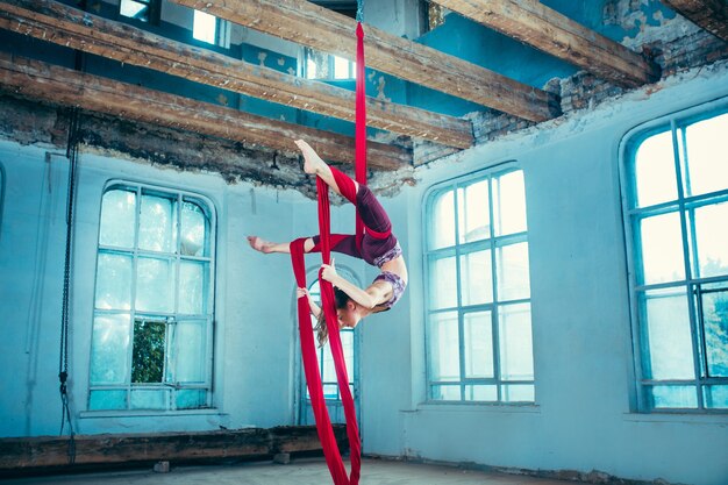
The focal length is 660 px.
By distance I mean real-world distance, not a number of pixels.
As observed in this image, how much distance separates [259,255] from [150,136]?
174cm

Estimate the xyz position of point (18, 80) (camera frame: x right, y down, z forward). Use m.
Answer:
(-2.75, -1.29, 5.25)

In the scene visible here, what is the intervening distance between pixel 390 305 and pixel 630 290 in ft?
7.15

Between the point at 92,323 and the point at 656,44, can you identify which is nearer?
the point at 656,44

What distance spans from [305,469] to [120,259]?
2.76 metres

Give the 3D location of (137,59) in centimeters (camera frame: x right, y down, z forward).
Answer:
(-166, -134, 486)

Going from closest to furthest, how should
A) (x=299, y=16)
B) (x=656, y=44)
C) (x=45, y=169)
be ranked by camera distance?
1. (x=299, y=16)
2. (x=656, y=44)
3. (x=45, y=169)

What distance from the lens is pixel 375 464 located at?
658 cm

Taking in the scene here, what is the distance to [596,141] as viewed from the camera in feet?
18.3

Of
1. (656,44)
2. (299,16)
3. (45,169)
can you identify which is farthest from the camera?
(45,169)

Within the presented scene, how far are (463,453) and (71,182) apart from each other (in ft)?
14.9

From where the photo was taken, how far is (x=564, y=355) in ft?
18.3

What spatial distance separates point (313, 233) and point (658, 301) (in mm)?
4003

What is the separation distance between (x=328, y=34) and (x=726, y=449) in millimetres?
3913

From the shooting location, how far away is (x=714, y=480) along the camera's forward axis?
4.49 meters

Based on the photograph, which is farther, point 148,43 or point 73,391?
point 73,391

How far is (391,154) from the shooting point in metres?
7.23

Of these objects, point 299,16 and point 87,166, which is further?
point 87,166

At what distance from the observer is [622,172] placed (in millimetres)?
5383

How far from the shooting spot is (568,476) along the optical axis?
5.41 metres

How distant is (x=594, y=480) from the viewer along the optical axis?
5.19 meters

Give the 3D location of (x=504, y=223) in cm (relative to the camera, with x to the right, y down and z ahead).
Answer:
(135, -18, 638)

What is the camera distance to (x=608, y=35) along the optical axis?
553cm
